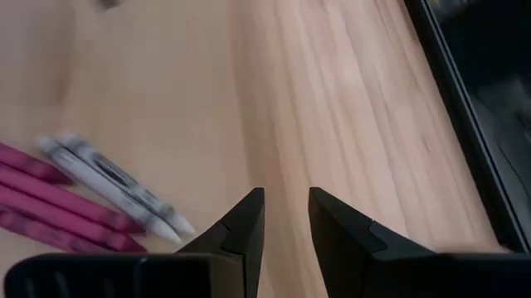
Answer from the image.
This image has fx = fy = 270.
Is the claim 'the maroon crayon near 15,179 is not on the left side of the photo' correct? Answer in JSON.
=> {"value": "no"}
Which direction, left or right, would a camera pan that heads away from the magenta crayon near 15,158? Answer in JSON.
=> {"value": "right"}
